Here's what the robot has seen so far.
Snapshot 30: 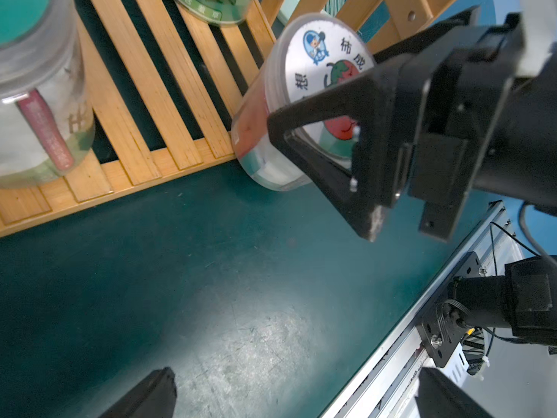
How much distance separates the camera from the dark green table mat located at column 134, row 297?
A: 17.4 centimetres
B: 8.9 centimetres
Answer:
A
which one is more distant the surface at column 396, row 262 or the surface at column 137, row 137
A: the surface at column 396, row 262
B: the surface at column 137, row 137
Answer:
A
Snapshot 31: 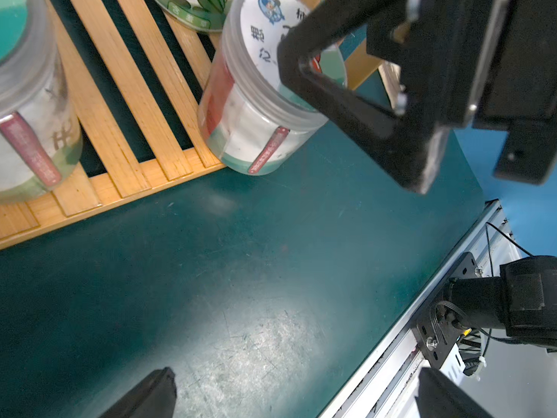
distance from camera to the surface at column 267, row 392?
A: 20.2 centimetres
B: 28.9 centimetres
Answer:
A
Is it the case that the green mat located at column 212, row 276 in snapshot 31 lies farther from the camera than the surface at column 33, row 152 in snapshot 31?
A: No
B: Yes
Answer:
B
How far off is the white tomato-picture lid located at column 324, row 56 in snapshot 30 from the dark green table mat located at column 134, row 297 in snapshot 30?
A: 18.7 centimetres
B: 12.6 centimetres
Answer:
A
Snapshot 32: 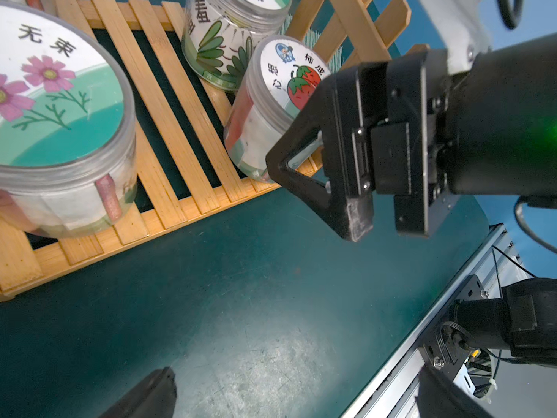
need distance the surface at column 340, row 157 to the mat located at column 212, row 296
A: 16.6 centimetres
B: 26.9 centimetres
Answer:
A
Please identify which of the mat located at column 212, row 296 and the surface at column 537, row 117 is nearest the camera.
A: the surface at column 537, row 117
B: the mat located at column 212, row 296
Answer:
A
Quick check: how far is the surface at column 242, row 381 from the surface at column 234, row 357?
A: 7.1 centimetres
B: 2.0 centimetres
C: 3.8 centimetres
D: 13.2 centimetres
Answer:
B
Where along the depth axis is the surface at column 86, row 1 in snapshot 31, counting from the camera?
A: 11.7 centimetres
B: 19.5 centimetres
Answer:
B
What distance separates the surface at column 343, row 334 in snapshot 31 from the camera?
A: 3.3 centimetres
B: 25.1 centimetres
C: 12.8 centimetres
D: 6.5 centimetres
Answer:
B
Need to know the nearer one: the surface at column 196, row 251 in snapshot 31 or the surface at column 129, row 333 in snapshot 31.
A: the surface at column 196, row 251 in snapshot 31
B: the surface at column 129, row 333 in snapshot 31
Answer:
B
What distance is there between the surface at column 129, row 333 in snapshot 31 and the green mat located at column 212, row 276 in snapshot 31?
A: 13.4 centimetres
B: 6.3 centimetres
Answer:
B
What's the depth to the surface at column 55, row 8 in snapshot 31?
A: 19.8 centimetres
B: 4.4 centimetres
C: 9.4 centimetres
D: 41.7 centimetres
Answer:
A
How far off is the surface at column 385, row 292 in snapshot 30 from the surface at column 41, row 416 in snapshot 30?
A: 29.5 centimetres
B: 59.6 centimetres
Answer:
A
